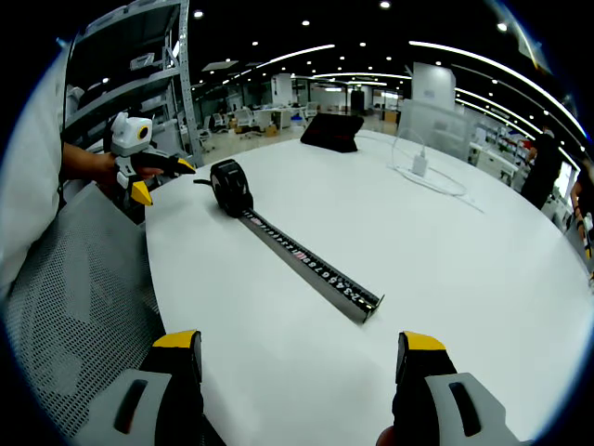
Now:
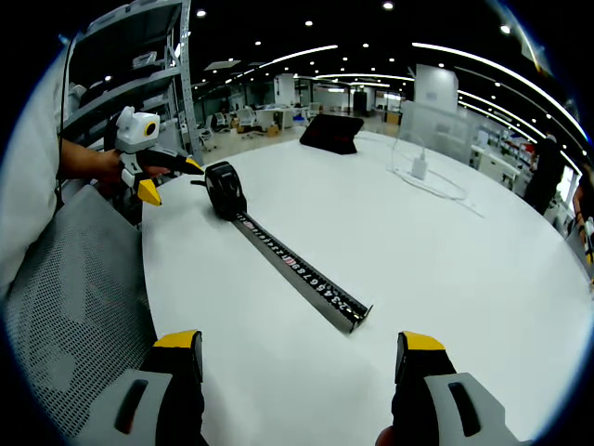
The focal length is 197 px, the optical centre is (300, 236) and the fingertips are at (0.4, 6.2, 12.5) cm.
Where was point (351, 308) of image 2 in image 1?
[363, 298]
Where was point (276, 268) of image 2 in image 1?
[286, 262]
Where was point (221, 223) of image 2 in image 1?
[227, 220]
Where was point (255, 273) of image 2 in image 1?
[261, 269]
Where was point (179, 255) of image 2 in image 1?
[186, 253]
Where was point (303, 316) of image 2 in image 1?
[307, 313]
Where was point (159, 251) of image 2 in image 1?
[164, 249]
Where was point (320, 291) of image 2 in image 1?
[332, 283]
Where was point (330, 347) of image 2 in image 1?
[332, 346]
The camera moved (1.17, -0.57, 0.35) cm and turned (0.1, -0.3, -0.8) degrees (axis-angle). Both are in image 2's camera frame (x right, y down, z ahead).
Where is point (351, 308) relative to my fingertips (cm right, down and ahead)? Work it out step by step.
Match in image 1: (363, 298)
Lens distortion: too large to triangulate
Depth ~ 16.0 cm
Right of the camera ~ 4.5 cm
Down from the camera ~ 6.3 cm
Offset = (right, down, depth) - fingertips = (4.5, 6.3, 16.0) - (0.4, 6.2, 12.5) = (4.1, 0.1, 3.5) cm
Would the fingertips close on that exact spot? no
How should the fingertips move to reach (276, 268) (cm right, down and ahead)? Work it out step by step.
Match in image 1: (286, 262)
Lens distortion: small
Without the rotation = (286, 262) rotated by (-0.1, 0.3, 0.8) degrees = (287, 262)
Parallax in x = 287 - 276 = 11 px
Pixels from centre = 287 - 300 = -13 px
Depth = (focal length * move right - pixels from centre * move ahead) / parallax = (197 * 1.17 - (-13) * 0.35) / 11 = (230.49 - (-4.55)) / 11 = 235.04 / 11 = 21.4 cm
Right of the camera = (x - centre x) * depth / focal length = (276 - 300) * 21.4 / 197 = -2.6 cm
Down from the camera = (y - centre y) * depth / focal length = (268 - 236) * 21.4 / 197 = 3.5 cm
Offset = (right, down, depth) - fingertips = (-2.6, 3.5, 21.4) - (0.4, 6.2, 12.5) = (-3.0, -2.7, 8.9) cm
Would the fingertips close on that exact spot? no
